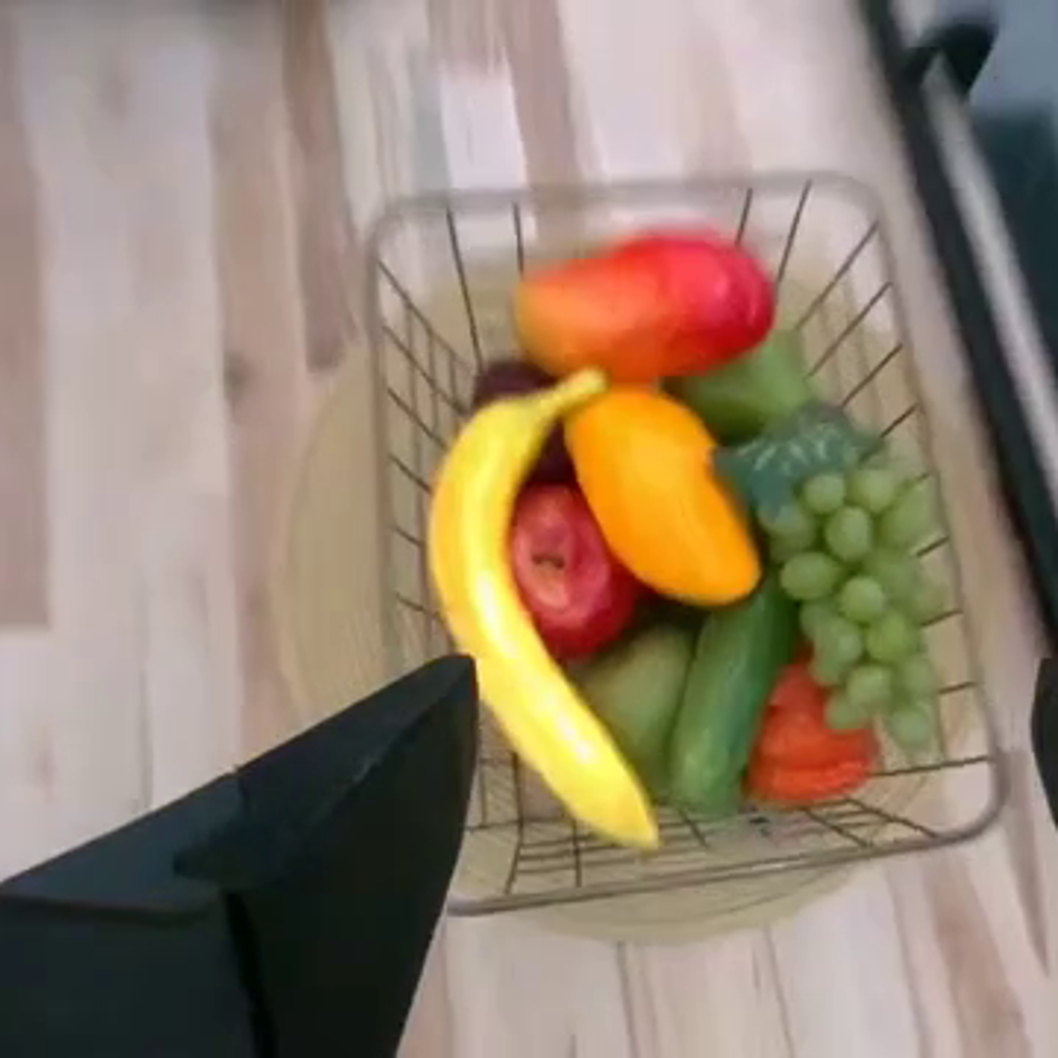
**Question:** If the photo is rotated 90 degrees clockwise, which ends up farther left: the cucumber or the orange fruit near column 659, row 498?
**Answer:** the cucumber

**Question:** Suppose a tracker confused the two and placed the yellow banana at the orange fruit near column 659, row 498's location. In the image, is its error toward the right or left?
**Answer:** right

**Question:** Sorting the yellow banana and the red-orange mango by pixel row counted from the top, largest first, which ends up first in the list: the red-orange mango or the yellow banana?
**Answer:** the yellow banana

